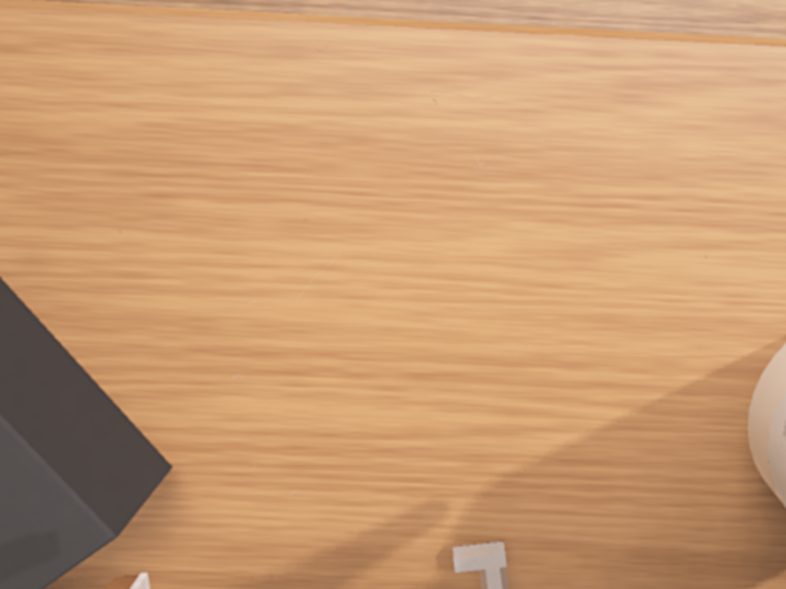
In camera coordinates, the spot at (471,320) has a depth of 20.7 cm.
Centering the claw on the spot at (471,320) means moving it 0.1 cm right and 2.3 cm up.
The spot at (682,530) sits 11.2 cm from the gripper's fingertips.
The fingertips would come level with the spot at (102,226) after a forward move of 8.4 cm.
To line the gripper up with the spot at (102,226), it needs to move 9.3 cm left.
